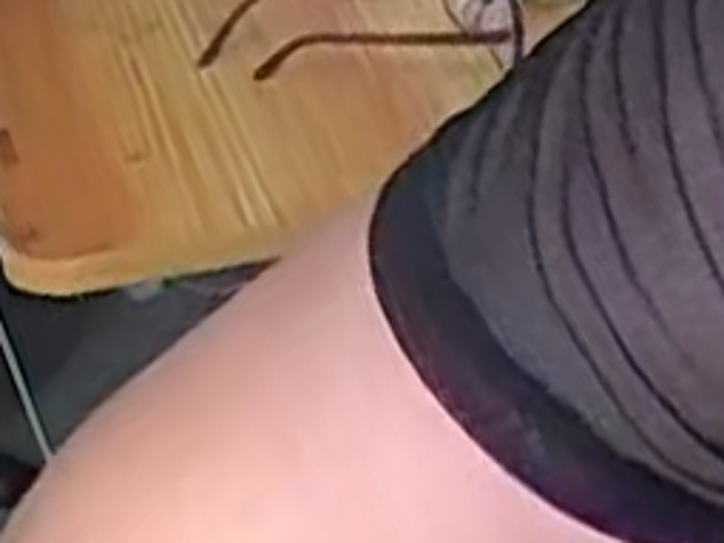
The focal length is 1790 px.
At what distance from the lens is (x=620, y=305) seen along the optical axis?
268 millimetres

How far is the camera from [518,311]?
28.3 cm

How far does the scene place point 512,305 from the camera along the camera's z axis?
0.284m

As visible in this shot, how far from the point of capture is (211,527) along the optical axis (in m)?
0.315

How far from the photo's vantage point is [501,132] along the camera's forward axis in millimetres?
297

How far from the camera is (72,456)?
345mm

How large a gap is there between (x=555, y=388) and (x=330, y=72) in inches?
24.16

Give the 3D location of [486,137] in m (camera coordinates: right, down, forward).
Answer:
(0.021, -0.022, 0.299)

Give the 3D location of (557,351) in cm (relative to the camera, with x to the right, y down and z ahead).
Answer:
(3.1, 1.2, 28.1)

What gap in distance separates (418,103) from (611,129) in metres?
0.616

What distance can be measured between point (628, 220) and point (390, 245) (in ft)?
0.165

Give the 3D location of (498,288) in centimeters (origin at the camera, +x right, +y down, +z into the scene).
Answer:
(2.2, 0.3, 28.5)

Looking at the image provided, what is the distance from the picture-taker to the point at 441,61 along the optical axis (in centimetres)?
88.2

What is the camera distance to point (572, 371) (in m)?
0.280

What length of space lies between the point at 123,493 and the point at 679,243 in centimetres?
12.1

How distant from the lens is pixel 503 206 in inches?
11.34
